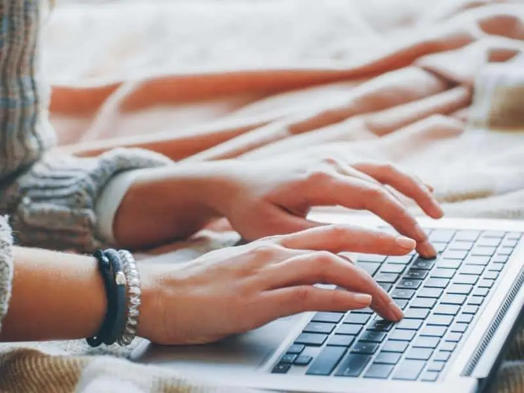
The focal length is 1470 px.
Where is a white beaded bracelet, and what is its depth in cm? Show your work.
Location: (130, 297)
Edge pixels: (130, 343), (131, 253)
Size in the image = √((131 − 130)² + (343 − 253)²) = 90 px
Physical size ≈ 5.8 cm
Depth = focal length × physical size / size in the image = 1470 × 5.8 / 90 = 94.7 cm
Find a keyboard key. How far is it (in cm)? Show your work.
Location: (326, 361)
Edge pixels: (308, 374), (343, 347)
Size in the image = √((343 − 308)² + (374 − 347)²) = 44 px
Physical size ≈ 2.7 cm
Depth = focal length × physical size / size in the image = 1470 × 2.7 / 44 = 90.2 cm
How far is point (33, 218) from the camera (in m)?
1.18
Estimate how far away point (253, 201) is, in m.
1.10
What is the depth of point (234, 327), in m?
0.92
